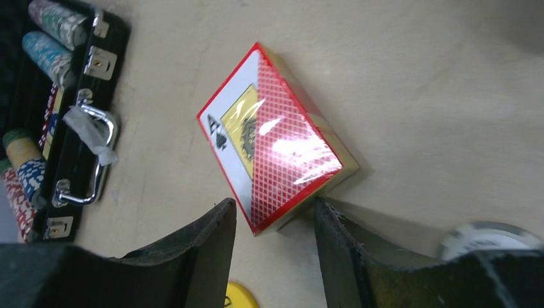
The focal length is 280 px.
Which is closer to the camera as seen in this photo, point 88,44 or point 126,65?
point 88,44

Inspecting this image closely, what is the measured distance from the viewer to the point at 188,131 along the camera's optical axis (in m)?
0.225

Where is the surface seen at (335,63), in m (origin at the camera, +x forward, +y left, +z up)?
(0.153, -0.032, 0.052)

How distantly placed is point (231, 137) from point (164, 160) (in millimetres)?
106

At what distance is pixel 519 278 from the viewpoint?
0.031 meters

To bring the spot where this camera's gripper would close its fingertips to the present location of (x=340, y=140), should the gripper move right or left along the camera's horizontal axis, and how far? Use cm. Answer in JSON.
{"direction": "right", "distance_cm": 3.6}

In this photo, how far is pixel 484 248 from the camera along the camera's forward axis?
4.25 inches

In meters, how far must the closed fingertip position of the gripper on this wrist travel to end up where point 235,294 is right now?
0.073

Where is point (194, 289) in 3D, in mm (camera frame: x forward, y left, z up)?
(73, 22, -35)

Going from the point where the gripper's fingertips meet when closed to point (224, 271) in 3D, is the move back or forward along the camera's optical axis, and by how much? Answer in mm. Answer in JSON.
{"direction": "back", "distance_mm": 33}

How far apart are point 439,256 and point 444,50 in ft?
0.295

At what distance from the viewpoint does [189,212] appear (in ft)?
0.713

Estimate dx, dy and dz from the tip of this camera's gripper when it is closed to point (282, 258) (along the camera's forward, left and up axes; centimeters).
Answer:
(1.6, -0.5, -3.3)

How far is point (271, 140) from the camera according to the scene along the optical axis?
0.147 meters

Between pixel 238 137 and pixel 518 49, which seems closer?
pixel 518 49

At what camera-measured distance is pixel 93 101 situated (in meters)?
0.290

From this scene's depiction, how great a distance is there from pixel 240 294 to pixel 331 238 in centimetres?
10.4

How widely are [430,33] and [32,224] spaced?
0.422m

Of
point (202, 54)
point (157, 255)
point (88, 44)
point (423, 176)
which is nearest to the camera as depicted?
point (157, 255)

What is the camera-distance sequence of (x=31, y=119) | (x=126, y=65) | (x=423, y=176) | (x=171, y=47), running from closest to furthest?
(x=423, y=176) < (x=171, y=47) < (x=126, y=65) < (x=31, y=119)

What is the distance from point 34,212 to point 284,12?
1.204 ft

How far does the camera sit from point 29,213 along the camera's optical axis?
32.7 cm

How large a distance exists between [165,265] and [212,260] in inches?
1.55

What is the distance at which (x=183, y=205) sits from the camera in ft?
0.729

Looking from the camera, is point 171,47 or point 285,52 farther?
point 171,47

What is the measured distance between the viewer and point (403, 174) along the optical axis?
0.422 feet

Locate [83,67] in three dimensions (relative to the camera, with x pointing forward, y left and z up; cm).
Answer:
(27.3, 19.2, 8.9)
